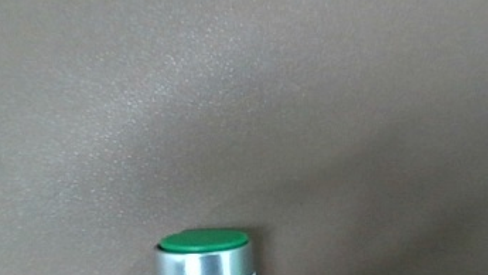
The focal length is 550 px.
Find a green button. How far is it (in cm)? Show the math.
Pixel: (198, 241)
Edges: (161, 240), (248, 240)
Span in pixels = 248 - 161 = 87 px
True span ≈ 2.4 cm
Depth = focal length * true span / span in pixels = 550 * 2.4 / 87 = 15.2 cm
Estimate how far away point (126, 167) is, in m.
0.162
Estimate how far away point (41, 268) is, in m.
0.163
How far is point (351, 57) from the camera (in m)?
0.162
